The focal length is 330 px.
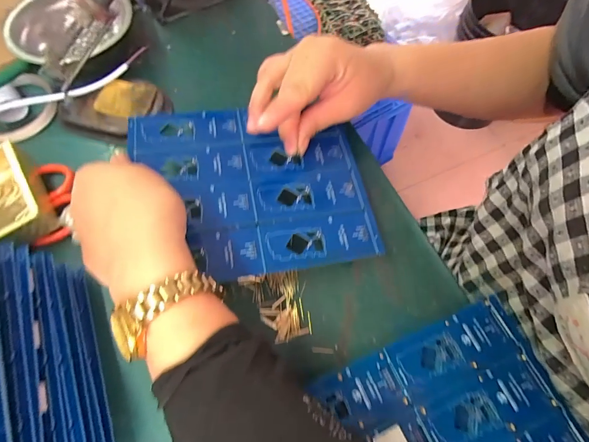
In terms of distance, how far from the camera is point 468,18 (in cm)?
104.6

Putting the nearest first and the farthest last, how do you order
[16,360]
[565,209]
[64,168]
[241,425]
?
1. [241,425]
2. [565,209]
3. [16,360]
4. [64,168]

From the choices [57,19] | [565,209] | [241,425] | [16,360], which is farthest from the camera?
[57,19]

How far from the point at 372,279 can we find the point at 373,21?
66.2 cm

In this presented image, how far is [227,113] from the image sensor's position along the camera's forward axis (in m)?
0.30

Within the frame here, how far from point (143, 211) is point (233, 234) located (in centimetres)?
7.6

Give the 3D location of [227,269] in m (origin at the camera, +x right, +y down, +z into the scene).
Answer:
(-0.048, 0.035, 0.237)

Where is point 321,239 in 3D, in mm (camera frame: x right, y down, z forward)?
(21, 14, 255)

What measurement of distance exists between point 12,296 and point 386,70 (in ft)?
1.08

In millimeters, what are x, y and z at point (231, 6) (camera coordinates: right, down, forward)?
(-82, -276, 421)

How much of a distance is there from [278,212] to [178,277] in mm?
113

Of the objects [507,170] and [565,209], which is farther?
[507,170]

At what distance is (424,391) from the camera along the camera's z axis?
225mm

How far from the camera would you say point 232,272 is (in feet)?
0.78

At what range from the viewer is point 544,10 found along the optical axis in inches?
45.18

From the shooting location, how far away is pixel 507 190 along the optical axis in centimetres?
24.5

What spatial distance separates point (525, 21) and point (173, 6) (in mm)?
1341

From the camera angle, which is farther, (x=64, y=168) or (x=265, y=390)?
(x=64, y=168)

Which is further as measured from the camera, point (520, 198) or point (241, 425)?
point (520, 198)

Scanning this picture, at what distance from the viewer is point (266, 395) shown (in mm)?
144

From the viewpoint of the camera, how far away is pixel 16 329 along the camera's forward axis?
0.21 m

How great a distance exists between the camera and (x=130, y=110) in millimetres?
332

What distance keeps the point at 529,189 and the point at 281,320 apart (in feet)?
0.64
